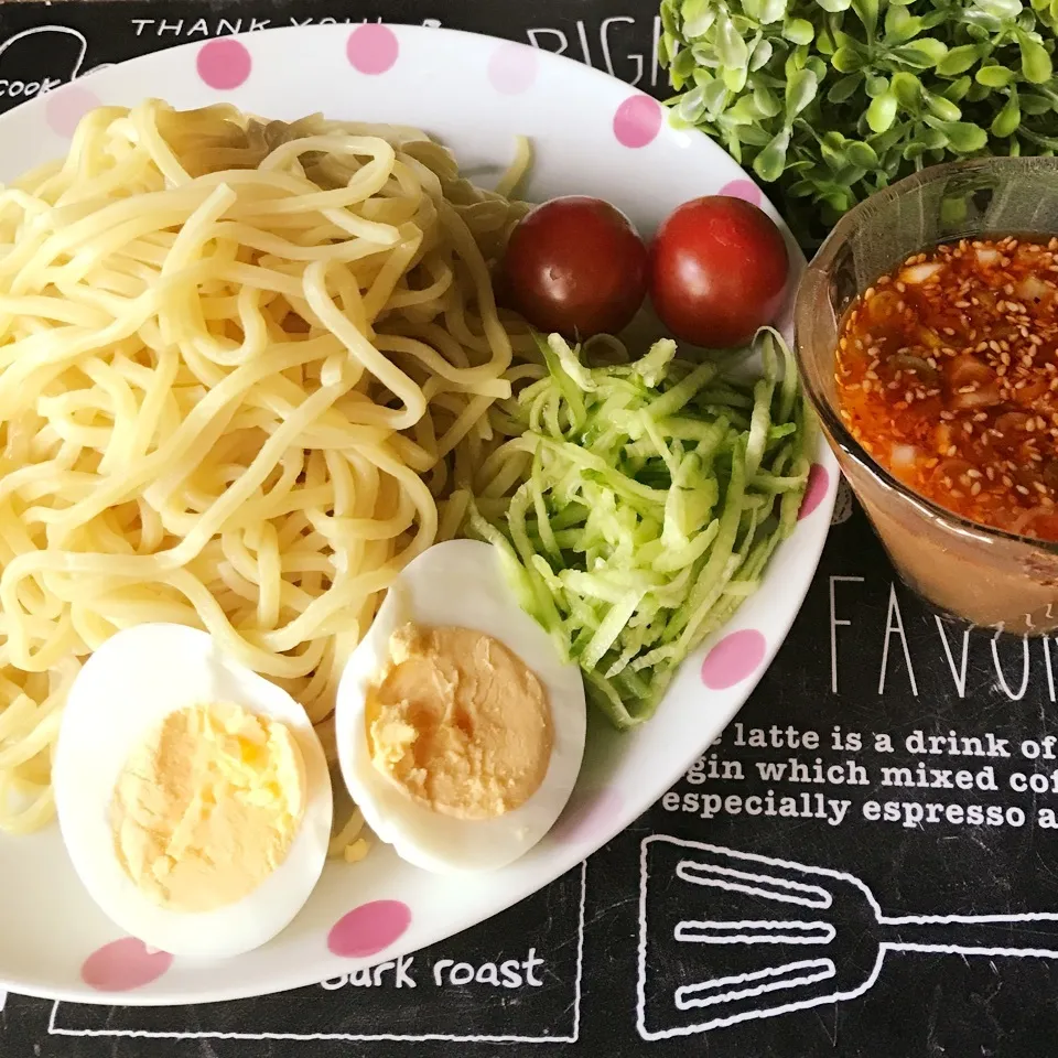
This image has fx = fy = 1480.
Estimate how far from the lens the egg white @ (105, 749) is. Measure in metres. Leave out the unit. 0.240
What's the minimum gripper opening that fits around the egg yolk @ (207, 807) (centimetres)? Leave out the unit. 3.0
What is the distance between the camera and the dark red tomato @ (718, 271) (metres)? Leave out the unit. 0.262
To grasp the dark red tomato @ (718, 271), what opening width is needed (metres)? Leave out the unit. 0.024
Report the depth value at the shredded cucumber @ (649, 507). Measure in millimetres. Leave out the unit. 250
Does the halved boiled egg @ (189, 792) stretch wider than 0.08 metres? no
